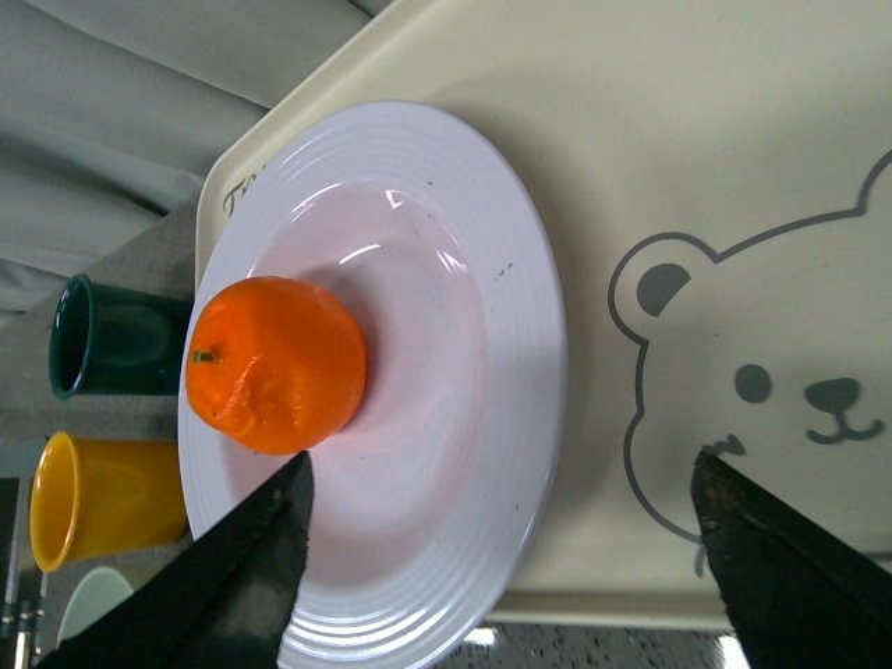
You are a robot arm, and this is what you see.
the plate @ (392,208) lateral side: left
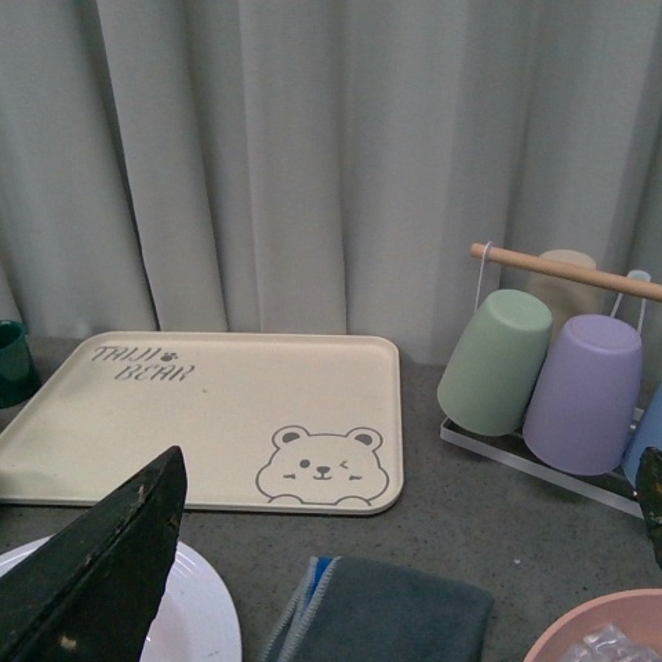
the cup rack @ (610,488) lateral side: right
